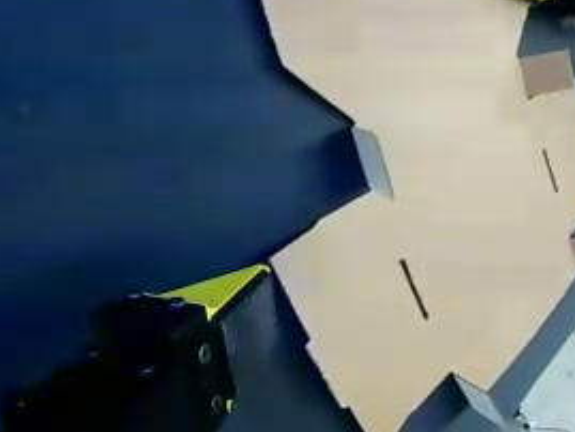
Is the flat box at 428,103 nearer the camera than the spot at 110,125 is? -> Nope.
Is the spot at 546,131 in excess of 6 inches from the lens? -> Yep.
Say the depth of the spot at 514,255. -> Around 12.6 inches.
